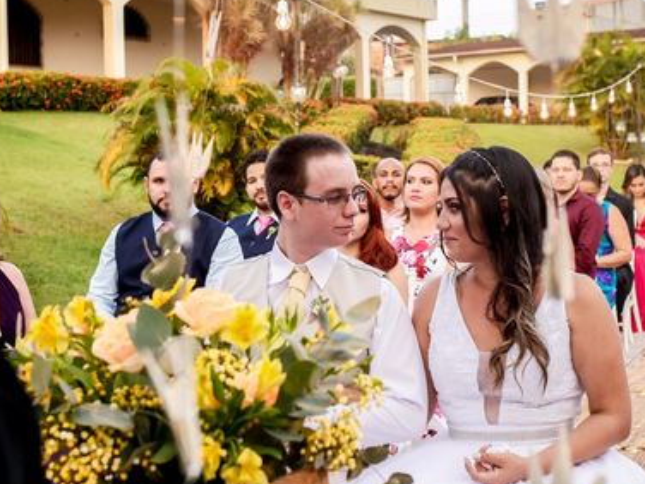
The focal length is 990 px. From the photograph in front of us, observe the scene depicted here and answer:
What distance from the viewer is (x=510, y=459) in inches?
104

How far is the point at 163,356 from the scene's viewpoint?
5.09 feet

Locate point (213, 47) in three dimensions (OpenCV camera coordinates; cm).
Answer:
(-16, -28, 144)

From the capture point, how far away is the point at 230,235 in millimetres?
5357

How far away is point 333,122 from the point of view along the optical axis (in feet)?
59.3

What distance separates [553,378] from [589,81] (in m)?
21.9

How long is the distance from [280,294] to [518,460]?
104 cm

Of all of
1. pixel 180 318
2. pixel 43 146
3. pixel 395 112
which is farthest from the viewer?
pixel 395 112

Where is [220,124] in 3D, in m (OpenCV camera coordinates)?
(-0.81, -0.94, 7.85)

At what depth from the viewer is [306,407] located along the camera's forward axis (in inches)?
69.0

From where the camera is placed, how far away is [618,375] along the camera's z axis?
112 inches

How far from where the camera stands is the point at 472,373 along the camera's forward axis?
2.93 metres

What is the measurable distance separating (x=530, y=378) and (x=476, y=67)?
32108 mm

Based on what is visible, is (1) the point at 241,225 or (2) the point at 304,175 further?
(1) the point at 241,225

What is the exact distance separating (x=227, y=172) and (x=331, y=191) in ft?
17.0

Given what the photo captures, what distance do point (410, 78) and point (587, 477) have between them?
31314 mm

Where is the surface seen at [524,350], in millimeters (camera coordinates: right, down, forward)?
(574, 310, 2827)

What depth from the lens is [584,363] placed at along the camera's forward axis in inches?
112

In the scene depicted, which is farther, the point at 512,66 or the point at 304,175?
the point at 512,66

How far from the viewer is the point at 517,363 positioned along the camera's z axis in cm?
283

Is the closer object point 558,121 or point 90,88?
point 90,88

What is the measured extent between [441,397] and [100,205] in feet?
39.4

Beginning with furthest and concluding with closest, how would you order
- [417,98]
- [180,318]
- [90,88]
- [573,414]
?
[417,98], [90,88], [573,414], [180,318]
